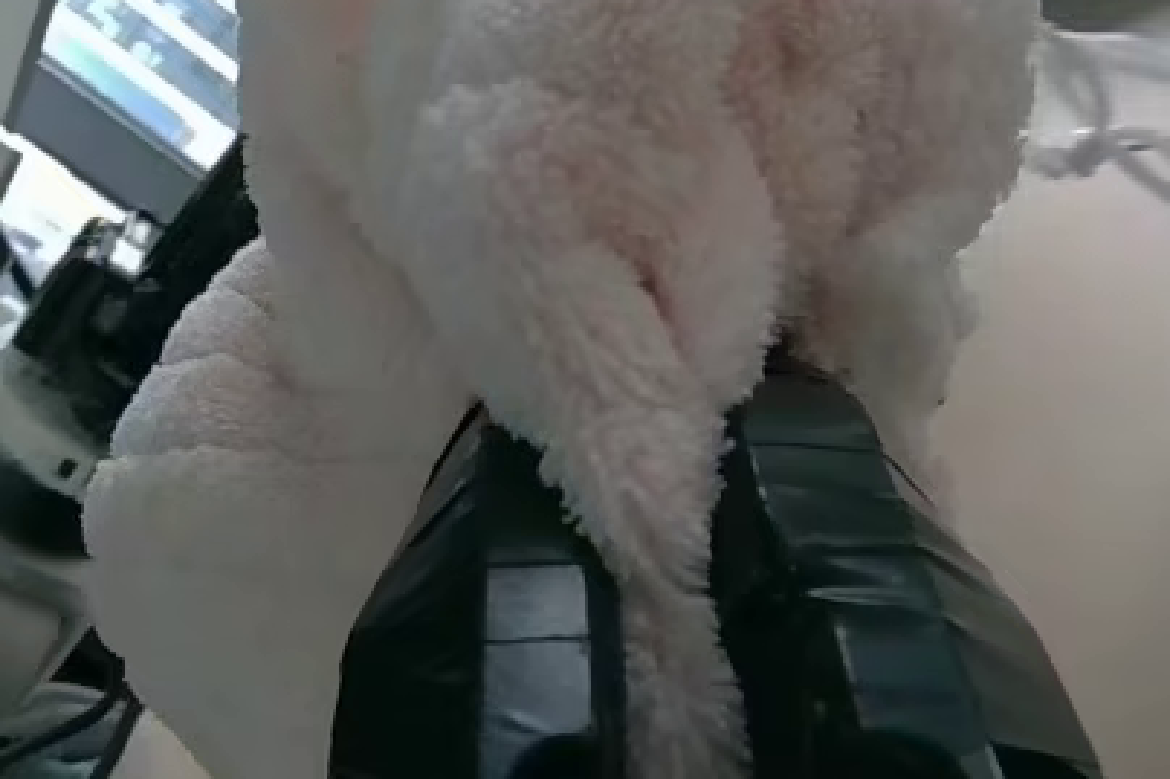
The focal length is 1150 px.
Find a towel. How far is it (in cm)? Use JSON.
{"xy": [626, 94], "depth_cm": 7.1}
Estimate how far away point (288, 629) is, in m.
0.115
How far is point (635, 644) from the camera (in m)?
0.061
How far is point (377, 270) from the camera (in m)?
0.105
